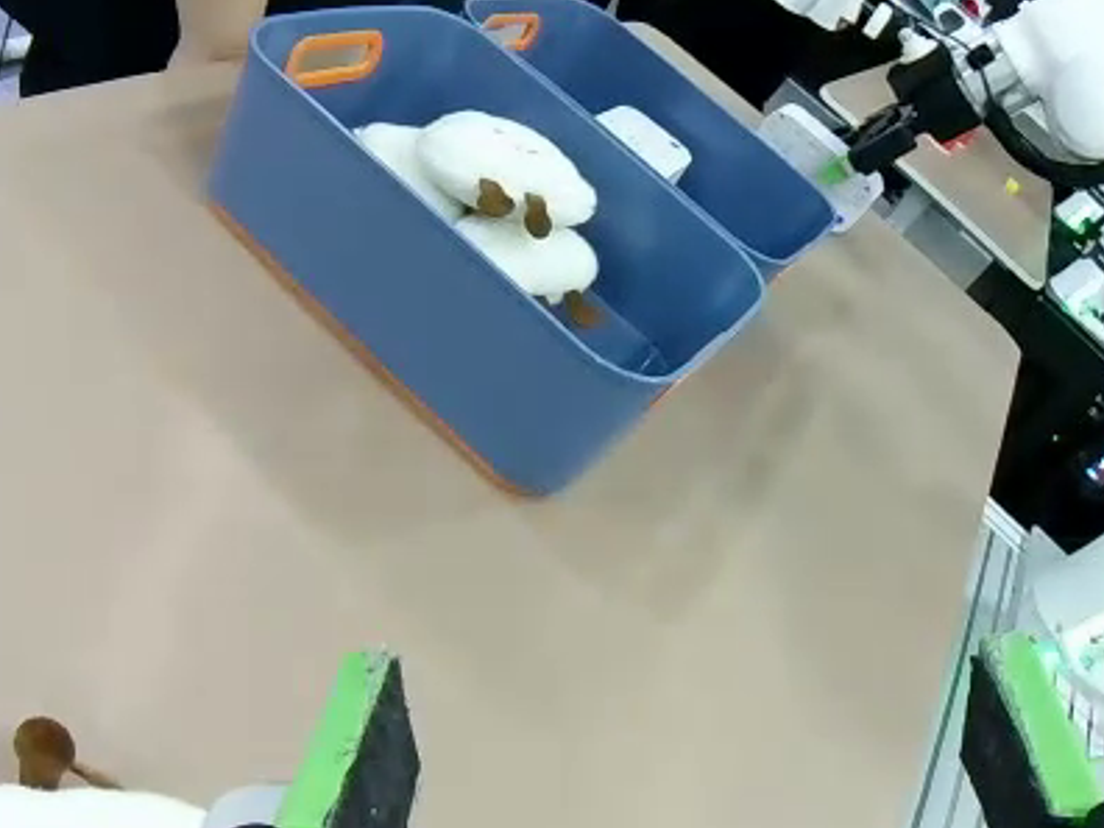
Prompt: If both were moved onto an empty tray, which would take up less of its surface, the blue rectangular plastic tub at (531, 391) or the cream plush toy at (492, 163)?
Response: The cream plush toy

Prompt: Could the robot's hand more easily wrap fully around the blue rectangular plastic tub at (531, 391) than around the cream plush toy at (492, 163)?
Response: No

